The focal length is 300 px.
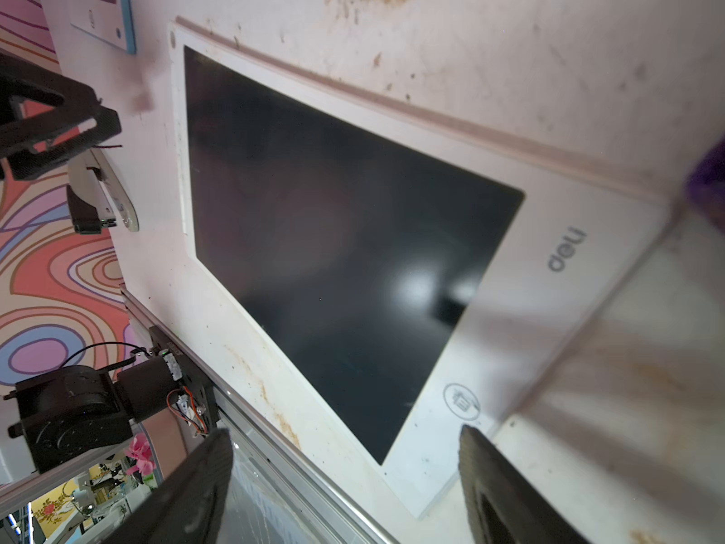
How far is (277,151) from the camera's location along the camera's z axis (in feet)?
0.511

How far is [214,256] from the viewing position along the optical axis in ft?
0.800

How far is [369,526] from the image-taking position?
0.187 m

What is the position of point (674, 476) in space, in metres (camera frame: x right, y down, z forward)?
(0.083, 0.051, 0.085)

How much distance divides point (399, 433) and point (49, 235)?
26.13 inches

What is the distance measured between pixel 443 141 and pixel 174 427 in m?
0.576

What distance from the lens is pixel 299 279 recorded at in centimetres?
17.2

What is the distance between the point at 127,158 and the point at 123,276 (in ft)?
0.879

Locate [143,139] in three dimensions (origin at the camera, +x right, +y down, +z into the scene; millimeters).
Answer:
(-213, -119, 286)

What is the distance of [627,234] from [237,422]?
0.336 m

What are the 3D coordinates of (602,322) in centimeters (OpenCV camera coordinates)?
(6.5, 1.3, 8.6)

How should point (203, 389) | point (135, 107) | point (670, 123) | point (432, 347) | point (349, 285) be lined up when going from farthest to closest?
point (203, 389), point (135, 107), point (349, 285), point (432, 347), point (670, 123)

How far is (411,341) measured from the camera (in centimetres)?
13.1

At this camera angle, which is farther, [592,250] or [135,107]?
[135,107]

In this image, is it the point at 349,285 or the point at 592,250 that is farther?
the point at 349,285

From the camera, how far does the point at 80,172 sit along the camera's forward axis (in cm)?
36.9

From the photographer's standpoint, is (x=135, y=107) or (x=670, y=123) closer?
(x=670, y=123)

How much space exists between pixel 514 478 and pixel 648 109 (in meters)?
0.083

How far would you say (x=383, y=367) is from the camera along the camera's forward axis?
145 millimetres

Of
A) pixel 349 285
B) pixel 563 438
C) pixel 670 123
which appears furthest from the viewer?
pixel 349 285

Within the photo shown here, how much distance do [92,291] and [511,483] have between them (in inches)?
28.25

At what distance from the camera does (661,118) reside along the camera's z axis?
2.76 inches

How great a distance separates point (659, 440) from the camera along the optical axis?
3.33 inches
